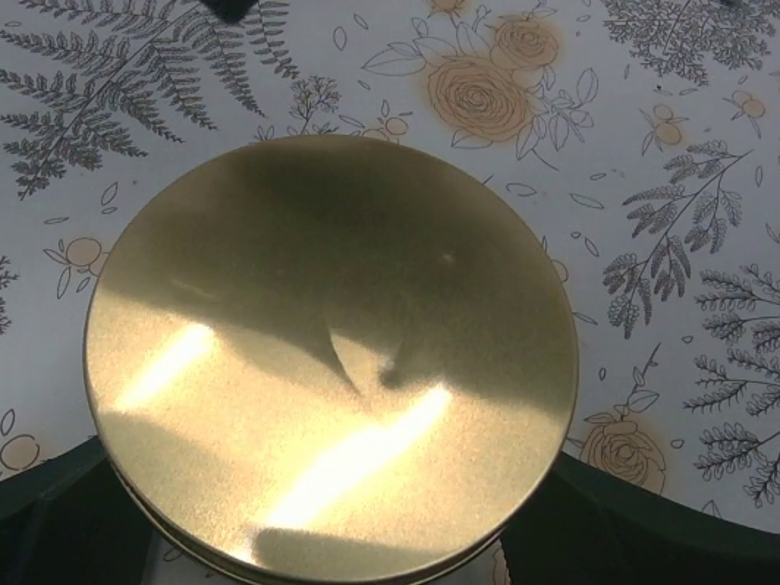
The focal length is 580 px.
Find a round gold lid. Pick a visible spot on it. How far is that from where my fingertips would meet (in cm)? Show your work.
Where the fingertips would meet: pixel (321, 426), depth ≈ 14.9 cm
Round gold lid: pixel (330, 343), depth ≈ 9.1 cm
Forward = object depth - fingertip depth = 9.1 - 14.9 = -5.8 cm
Right of the fingertips ≈ 0.2 cm
Down from the fingertips ≈ -2.0 cm
Distance = √(forward² + right² + down²) = √((-5.8)² + 0.2² + (-2.0)²) = 6.1 cm
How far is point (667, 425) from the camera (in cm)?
17.5
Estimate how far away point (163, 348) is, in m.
0.090
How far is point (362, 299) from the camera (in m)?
0.095
